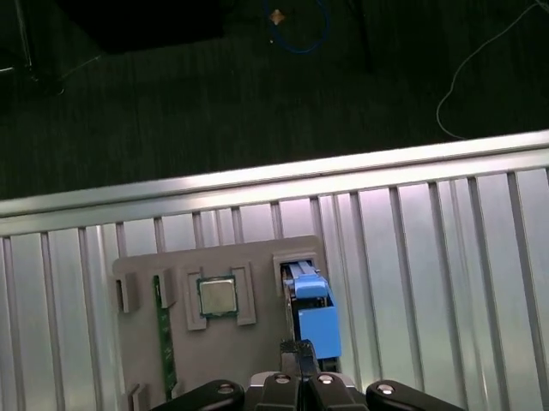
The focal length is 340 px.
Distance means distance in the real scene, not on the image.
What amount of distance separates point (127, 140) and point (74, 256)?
93.4cm

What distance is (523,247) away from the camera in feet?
1.088

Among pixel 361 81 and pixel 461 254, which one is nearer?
pixel 461 254

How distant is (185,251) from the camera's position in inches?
13.05

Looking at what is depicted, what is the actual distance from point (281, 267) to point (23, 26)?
1.329 meters

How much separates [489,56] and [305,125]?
0.694 metres

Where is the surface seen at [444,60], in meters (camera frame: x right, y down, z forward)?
(0.597, -0.524, 1.178)

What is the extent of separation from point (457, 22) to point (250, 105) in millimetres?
792

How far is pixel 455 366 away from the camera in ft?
1.078

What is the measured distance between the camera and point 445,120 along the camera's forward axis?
3.821 ft

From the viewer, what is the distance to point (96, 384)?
33.5cm

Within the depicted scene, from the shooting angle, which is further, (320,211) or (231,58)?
(231,58)

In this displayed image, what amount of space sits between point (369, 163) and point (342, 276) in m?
0.115

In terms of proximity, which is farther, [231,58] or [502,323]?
[231,58]

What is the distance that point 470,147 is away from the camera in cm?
33.6

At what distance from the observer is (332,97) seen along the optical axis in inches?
46.01

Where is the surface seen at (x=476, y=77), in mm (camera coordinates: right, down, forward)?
(706, -462, 1174)

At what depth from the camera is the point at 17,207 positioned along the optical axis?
34.2 cm

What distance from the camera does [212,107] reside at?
117.2cm

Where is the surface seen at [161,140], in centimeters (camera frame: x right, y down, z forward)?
(-39.0, -23.8, 117.0)

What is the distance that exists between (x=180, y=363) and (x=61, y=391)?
0.128m
